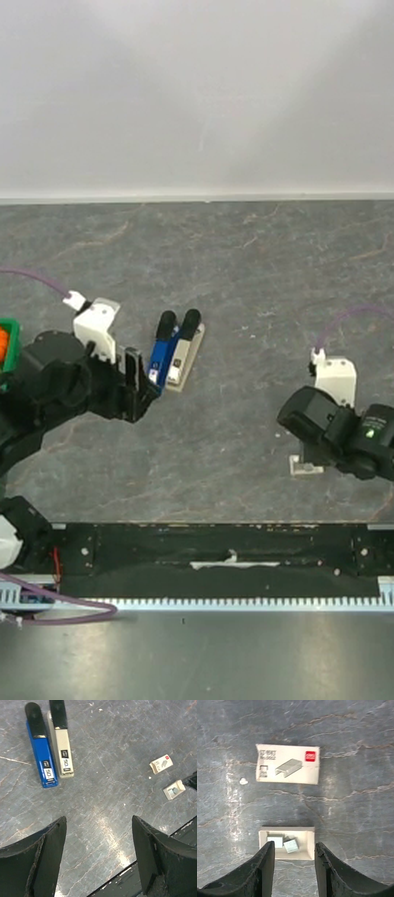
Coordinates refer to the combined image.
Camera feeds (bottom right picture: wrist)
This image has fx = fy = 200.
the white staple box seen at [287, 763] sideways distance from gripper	Left: 0.005 meters.
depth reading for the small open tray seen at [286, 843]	0.202 meters.
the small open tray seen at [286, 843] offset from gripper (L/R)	Left: 0.008 meters.
